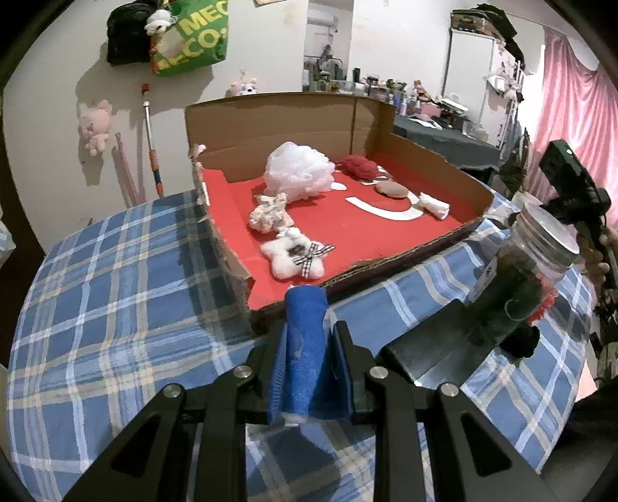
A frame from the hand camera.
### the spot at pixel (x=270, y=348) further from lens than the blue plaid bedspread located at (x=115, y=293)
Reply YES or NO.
NO

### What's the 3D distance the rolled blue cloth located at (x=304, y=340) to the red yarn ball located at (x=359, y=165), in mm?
Straight line: 344 millimeters.

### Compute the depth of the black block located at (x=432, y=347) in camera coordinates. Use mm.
About 101 millimeters from the camera.

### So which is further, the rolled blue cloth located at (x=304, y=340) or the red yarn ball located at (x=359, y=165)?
Farther: the red yarn ball

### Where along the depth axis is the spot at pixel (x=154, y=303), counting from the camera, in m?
0.180 meters, roughly.

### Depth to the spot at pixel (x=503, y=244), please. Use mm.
About 136 millimeters from the camera.

